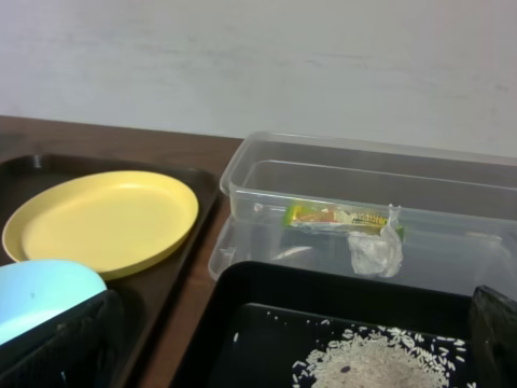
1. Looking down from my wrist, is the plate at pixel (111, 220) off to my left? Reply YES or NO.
YES.
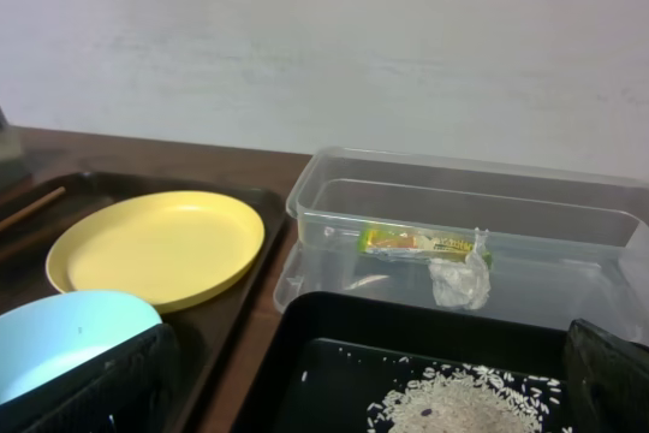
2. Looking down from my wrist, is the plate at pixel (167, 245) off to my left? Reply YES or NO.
YES.
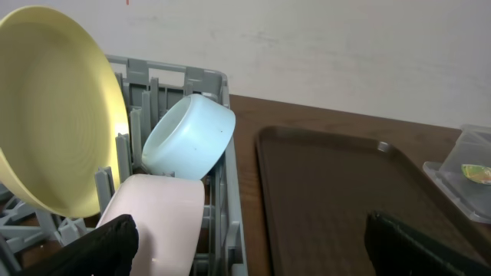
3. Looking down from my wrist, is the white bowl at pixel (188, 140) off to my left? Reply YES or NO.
YES.
